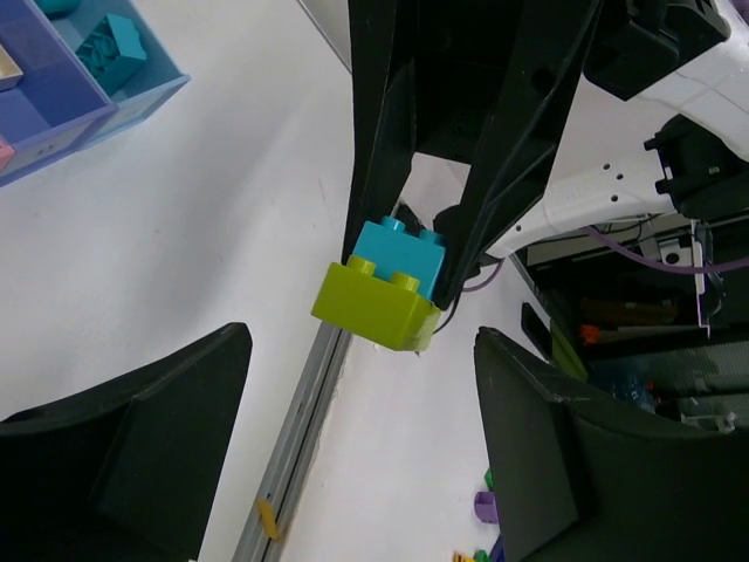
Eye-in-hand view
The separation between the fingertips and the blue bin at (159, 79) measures 32 cm.
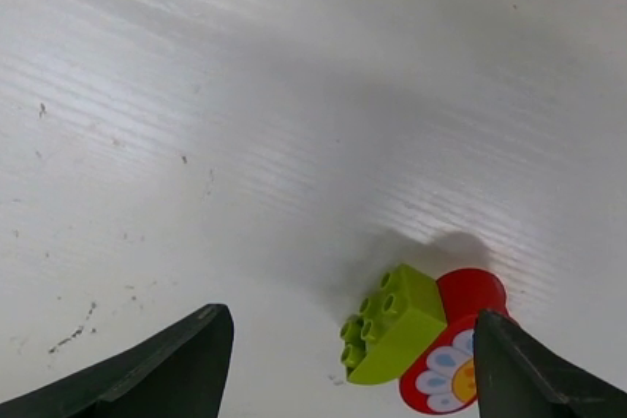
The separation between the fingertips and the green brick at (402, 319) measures 8 cm.
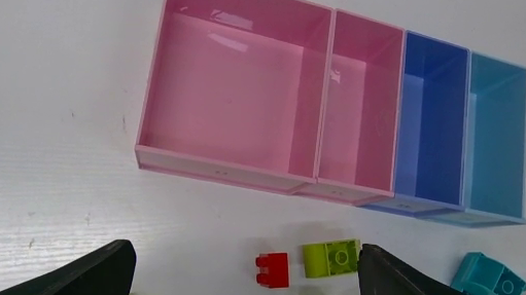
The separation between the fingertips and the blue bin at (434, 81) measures 39 cm.
